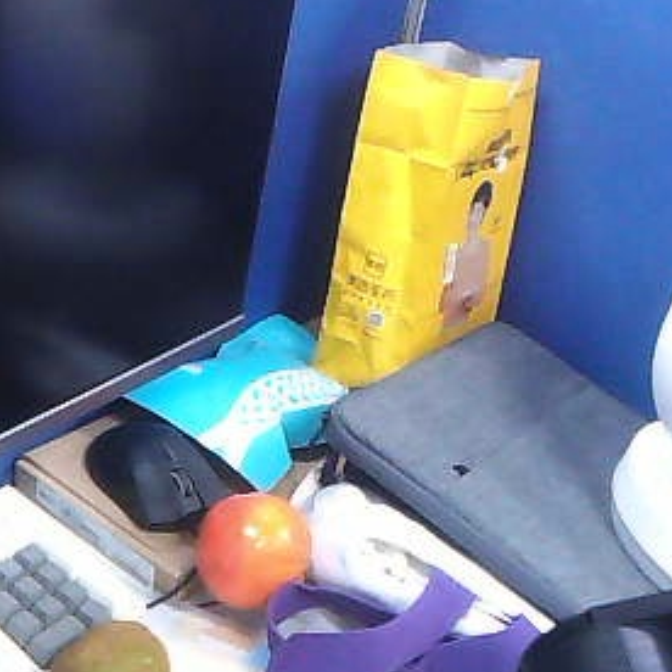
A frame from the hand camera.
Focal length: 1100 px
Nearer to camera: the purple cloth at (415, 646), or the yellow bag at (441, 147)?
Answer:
Should be the purple cloth.
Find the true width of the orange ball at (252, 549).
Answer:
Close to 7.3 cm.
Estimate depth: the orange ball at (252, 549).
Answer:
Close to 70.6 cm.
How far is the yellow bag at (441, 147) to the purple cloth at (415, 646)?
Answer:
The distance is about 38.2 cm.
